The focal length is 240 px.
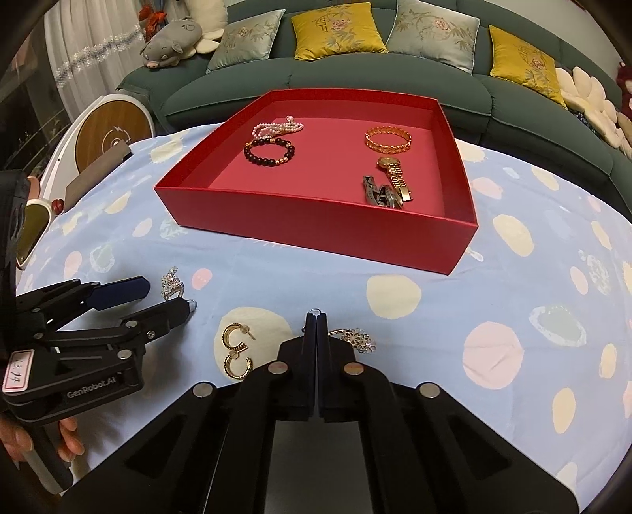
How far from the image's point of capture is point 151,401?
0.11m

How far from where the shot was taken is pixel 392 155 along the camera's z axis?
0.24m

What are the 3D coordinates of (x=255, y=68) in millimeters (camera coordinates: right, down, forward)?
(-259, -806, 788)

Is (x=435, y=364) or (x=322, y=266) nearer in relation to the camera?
(x=435, y=364)

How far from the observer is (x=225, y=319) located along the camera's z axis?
0.485 feet

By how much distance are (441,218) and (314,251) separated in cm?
9.0

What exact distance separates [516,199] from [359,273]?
19.6cm

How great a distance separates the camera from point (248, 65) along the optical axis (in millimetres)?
831

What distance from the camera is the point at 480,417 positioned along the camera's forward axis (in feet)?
0.30

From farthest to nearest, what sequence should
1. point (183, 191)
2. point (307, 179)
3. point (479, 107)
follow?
1. point (479, 107)
2. point (307, 179)
3. point (183, 191)

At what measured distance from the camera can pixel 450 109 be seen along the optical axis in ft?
1.91

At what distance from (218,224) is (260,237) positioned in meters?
0.04

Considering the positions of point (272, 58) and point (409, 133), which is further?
point (272, 58)

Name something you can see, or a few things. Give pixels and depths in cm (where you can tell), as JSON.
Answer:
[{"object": "grey block", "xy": [99, 174]}, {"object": "silver flower earring", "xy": [172, 283], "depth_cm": 17.0}, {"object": "red tray", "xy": [316, 222], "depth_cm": 14.7}]

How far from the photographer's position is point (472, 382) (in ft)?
0.34

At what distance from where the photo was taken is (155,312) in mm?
116

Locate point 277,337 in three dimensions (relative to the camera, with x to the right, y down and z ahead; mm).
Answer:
(-23, 48, 138)

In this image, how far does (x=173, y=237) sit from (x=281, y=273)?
0.12 m
